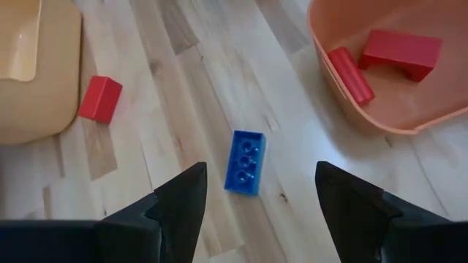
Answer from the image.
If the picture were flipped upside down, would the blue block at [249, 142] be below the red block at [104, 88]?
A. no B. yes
A.
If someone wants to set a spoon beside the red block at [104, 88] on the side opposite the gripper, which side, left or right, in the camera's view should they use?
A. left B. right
A.
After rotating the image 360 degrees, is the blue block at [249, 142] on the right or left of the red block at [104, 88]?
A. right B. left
A.
